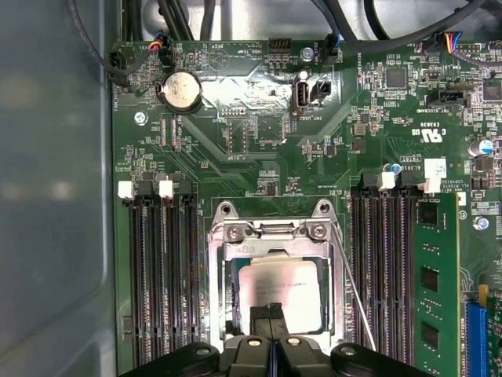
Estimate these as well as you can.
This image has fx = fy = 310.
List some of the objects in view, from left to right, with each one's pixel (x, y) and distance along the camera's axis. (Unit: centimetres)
black cable: [125, 12]; 18.8 cm
black cable: [136, 28]; 18.8 cm
black cable: [138, 63]; 16.0 cm
black RAM slot: [141, 356]; 17.1 cm
black RAM slot: [153, 225]; 17.1 cm
black cable: [167, 12]; 18.4 cm
black RAM slot: [172, 272]; 17.2 cm
black cable: [183, 30]; 18.6 cm
black RAM slot: [190, 231]; 17.2 cm
black cable: [205, 34]; 18.9 cm
green motherboard: [242, 170]; 17.6 cm
black USB port: [302, 88]; 16.4 cm
black cable: [373, 49]; 17.0 cm
black cable: [374, 23]; 18.3 cm
black cable: [457, 54]; 16.3 cm
blue connector slot: [476, 314]; 17.3 cm
cylindrical capacitor: [481, 147]; 17.2 cm

